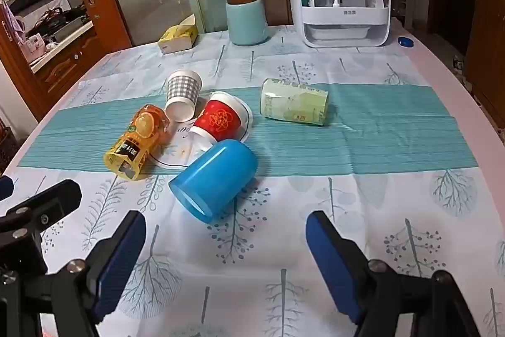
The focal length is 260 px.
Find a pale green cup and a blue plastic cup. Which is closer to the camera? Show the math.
Pale green cup: at (294, 106), depth ~ 37.3 cm
Blue plastic cup: at (214, 175), depth ~ 29.8 cm
Depths: 29.8 < 37.3
Closer: blue plastic cup
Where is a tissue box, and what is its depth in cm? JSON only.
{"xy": [179, 36], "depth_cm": 70.2}
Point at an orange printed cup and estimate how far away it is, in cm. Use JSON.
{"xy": [137, 141], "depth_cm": 37.8}
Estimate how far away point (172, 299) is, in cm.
24.4
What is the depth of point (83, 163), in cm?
44.7
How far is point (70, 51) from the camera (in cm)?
148.8
